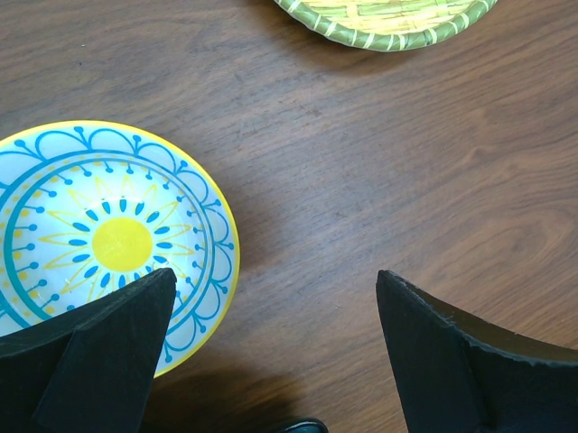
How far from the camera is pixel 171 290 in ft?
0.469

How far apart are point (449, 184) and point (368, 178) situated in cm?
6.5

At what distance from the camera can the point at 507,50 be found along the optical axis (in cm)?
25.0

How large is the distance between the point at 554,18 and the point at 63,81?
33.1 cm

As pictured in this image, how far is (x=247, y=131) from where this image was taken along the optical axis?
213mm

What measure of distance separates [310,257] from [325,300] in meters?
0.033

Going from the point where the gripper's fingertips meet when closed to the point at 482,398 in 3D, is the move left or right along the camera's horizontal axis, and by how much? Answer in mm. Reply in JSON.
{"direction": "right", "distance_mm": 45}

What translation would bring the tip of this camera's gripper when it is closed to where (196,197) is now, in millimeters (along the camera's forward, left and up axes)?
(24, 40, 35)

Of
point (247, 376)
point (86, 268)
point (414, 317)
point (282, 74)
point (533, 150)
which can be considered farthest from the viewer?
point (533, 150)

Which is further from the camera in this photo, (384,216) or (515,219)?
(515,219)

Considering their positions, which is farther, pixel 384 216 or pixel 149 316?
pixel 384 216

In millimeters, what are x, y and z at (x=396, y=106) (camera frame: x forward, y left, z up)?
(235, -68, 75)

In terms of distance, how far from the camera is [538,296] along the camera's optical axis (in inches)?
11.39

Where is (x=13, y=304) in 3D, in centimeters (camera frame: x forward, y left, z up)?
(16.3, 13.2, -4.0)

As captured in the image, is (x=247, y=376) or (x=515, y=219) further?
(x=515, y=219)

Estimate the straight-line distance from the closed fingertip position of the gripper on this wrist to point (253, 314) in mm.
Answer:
91

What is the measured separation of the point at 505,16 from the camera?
0.247m

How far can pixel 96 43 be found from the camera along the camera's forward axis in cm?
18.6

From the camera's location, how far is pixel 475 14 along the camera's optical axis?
194 millimetres

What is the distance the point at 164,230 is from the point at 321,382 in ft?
0.498

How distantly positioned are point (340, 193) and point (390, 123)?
5.8 centimetres

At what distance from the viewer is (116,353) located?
9.7cm

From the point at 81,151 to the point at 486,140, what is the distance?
25.8cm

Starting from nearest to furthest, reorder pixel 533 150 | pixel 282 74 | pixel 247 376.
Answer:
pixel 282 74 < pixel 247 376 < pixel 533 150

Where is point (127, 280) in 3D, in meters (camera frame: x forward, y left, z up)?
(0.197, 0.094, -0.035)

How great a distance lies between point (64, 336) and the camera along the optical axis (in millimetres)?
78

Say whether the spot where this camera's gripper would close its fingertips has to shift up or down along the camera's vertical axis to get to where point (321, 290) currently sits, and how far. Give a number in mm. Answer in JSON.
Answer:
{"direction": "down", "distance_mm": 24}
